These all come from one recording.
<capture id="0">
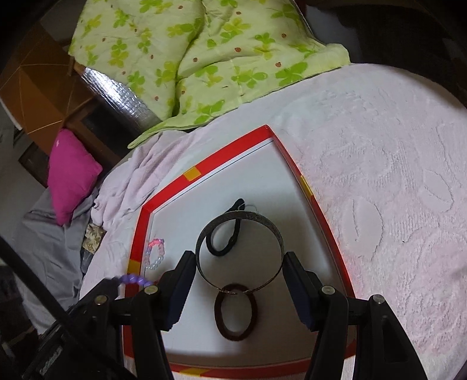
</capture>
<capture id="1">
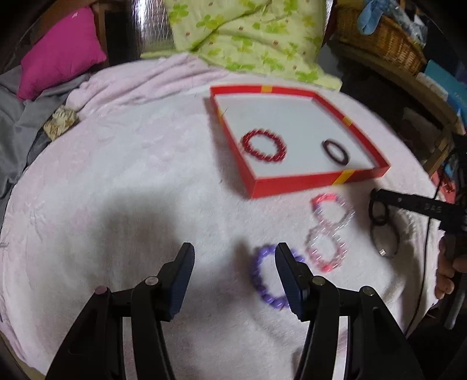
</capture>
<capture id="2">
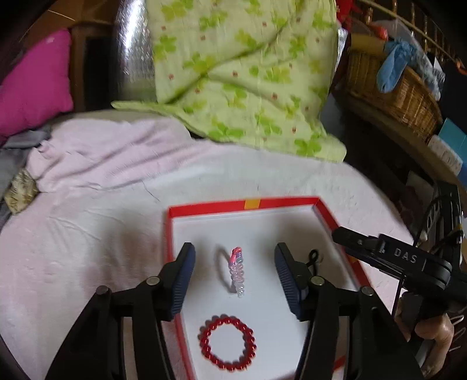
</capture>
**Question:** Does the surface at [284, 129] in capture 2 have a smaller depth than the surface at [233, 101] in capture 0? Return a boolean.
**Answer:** false

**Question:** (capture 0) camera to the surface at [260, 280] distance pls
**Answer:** 14.4 centimetres

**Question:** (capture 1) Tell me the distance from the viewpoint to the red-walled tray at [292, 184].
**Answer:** 18.2 centimetres

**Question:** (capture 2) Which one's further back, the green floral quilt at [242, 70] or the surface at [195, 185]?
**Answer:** the green floral quilt at [242, 70]

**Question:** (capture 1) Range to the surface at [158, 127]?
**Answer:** 25.5 centimetres

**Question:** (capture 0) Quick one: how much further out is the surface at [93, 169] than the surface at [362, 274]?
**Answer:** 47.7 centimetres

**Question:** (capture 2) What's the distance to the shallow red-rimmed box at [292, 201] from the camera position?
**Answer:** 29.7 centimetres

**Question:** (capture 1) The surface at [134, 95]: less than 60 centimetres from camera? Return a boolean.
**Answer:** true

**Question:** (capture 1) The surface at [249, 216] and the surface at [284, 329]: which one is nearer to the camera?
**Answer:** the surface at [284, 329]

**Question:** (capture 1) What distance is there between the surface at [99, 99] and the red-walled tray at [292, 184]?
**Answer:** 51.8 centimetres

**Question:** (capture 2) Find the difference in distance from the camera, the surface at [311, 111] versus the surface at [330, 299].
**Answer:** 57.1 centimetres

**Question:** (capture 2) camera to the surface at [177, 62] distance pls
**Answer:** 46.9 centimetres

